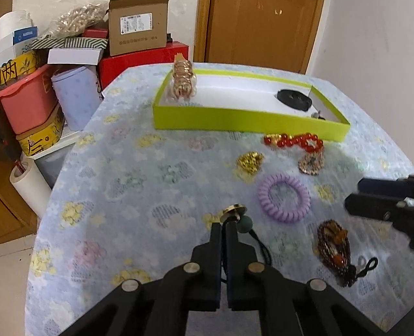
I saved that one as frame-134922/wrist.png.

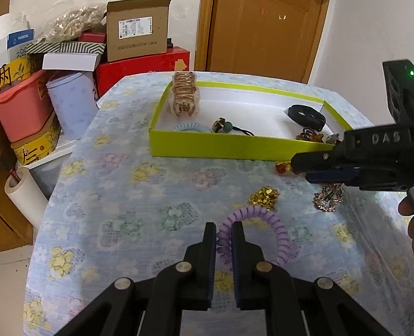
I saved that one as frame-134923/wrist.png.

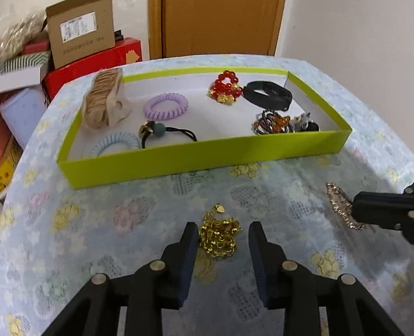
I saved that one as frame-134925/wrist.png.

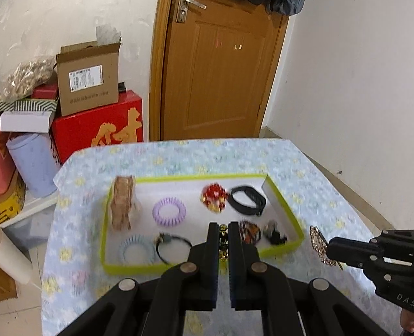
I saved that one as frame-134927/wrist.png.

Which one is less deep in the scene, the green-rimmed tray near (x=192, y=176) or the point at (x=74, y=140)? green-rimmed tray near (x=192, y=176)
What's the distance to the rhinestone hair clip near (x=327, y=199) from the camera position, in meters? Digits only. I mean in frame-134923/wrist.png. 0.177
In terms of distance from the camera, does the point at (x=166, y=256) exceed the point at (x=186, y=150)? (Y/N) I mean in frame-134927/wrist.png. N
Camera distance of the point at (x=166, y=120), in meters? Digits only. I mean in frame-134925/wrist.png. 0.211
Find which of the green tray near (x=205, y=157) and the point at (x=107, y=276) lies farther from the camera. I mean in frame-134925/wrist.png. green tray near (x=205, y=157)
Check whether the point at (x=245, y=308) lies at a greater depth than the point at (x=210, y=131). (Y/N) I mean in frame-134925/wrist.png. N
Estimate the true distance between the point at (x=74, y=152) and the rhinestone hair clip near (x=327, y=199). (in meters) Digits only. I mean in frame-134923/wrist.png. 0.298
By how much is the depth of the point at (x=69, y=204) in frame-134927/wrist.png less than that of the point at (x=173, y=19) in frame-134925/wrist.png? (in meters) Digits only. 0.451
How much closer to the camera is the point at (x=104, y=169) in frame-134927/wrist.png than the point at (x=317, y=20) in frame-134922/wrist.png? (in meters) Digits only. 0.610
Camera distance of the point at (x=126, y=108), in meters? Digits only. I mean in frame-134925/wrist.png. 0.217
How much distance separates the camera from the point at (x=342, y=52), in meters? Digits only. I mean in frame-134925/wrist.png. 0.858
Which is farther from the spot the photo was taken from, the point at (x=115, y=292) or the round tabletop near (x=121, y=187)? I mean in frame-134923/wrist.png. round tabletop near (x=121, y=187)
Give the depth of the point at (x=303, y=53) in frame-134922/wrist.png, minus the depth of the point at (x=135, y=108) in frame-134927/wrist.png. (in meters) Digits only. 0.395
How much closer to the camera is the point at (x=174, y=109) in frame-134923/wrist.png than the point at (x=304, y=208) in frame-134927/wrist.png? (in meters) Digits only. 0.111
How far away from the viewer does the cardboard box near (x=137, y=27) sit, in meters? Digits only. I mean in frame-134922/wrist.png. 0.622
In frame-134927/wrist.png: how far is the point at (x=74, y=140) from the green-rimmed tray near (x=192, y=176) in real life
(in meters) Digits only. 0.620
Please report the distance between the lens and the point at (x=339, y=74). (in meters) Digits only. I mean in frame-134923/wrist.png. 1.092
